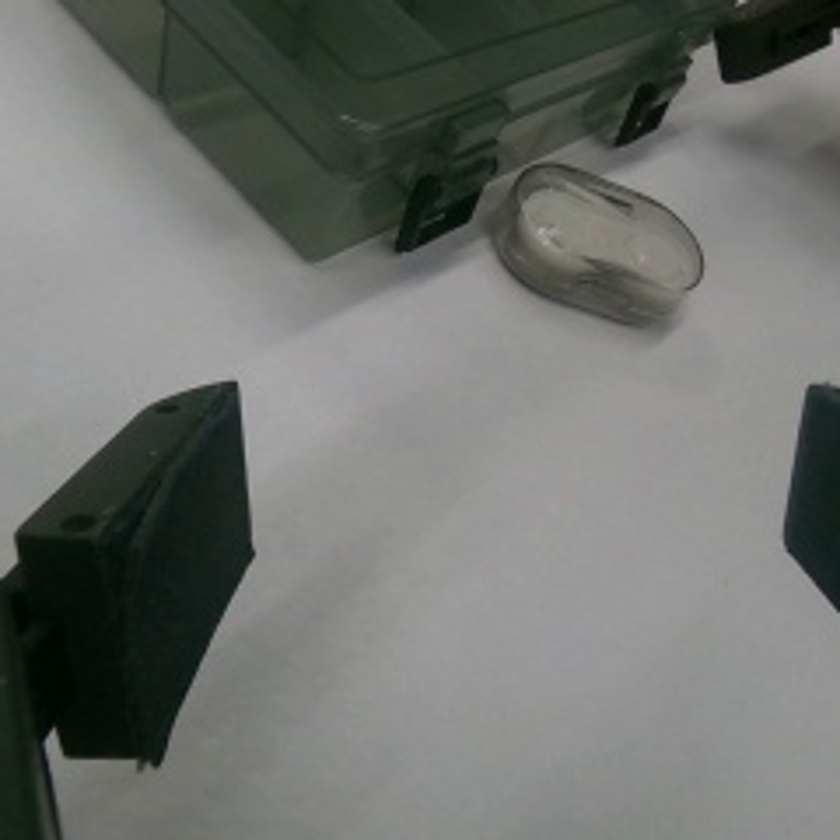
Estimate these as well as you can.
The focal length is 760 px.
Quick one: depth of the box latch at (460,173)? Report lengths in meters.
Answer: 0.192
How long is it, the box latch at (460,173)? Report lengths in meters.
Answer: 0.042
